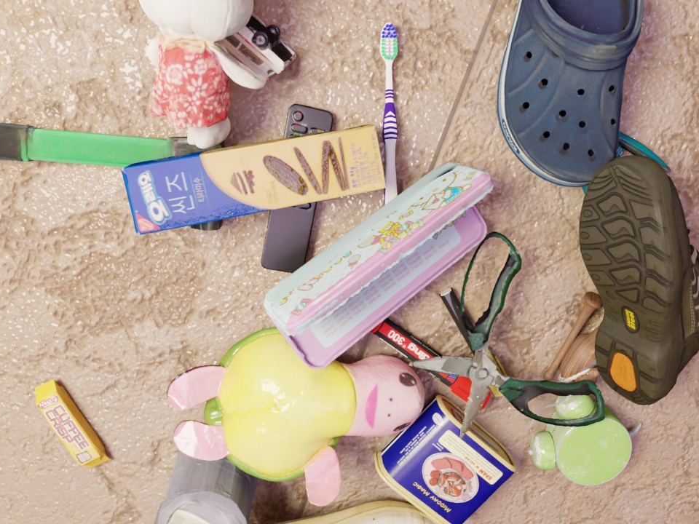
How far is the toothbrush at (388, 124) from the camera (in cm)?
60.1
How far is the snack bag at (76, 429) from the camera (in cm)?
64.6
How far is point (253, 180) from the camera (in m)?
0.53
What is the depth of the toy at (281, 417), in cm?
62.5
